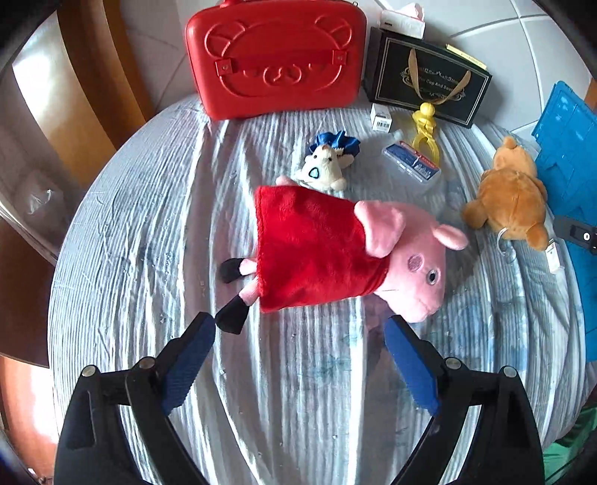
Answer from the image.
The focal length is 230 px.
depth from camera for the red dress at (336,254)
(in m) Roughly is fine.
0.16 metres.

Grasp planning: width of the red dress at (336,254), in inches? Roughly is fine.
3 inches.

